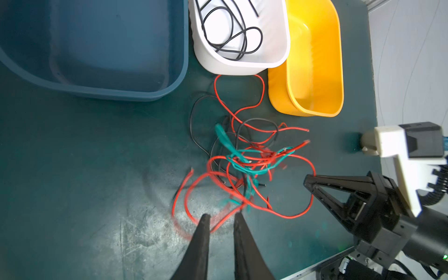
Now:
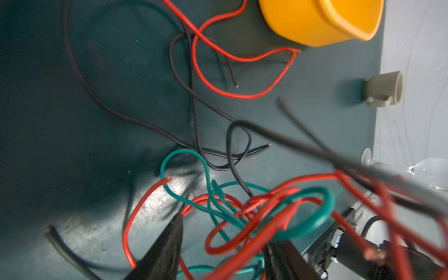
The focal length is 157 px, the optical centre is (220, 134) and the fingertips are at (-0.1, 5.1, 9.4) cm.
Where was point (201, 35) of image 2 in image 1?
[235, 117]
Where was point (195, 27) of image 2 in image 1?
[233, 114]
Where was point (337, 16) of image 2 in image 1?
[304, 110]
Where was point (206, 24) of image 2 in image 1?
[238, 111]
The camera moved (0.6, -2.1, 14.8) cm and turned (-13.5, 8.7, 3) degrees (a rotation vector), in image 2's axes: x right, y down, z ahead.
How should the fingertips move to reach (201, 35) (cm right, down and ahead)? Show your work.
Same point in image 1: (235, 117)
Lens distortion: small, but non-square pixels can throw off triangulation
Depth ≈ 12.6 cm
Right of the camera ≈ -1.5 cm
Down from the camera ≈ -7.5 cm
From the fingertips = (right, down, depth) - fingertips = (-1.5, -7.5, 12.6) - (-0.1, 5.1, 9.4) = (-1.4, -12.6, 3.2) cm
Would closing now pinch that exact spot? no
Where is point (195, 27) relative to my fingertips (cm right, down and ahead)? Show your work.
Same point in image 1: (233, 114)
Lens distortion: small, but non-square pixels can throw off triangulation
Depth ≈ 12.3 cm
Right of the camera ≈ -2.0 cm
Down from the camera ≈ -7.9 cm
From the fingertips = (right, down, depth) - fingertips = (-2.0, -7.9, 12.3) - (-0.1, 5.1, 9.4) = (-1.9, -13.0, 2.9) cm
Would closing now pinch that exact spot? no
